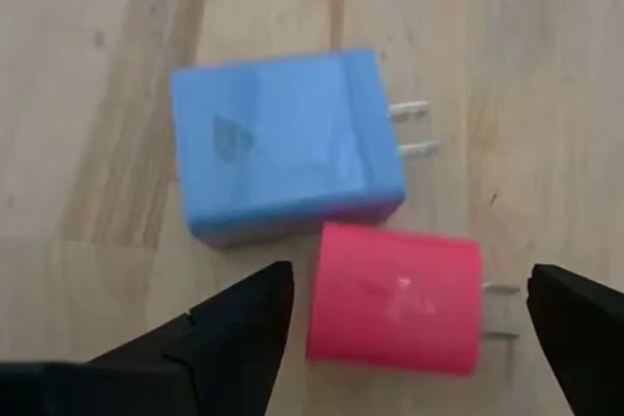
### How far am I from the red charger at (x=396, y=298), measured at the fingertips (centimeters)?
1.6 cm

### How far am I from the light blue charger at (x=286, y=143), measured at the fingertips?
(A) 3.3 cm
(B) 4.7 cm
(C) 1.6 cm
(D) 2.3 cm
B

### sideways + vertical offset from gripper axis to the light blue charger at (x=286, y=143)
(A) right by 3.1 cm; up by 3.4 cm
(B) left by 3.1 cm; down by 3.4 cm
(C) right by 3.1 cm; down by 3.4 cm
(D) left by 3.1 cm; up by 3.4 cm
D

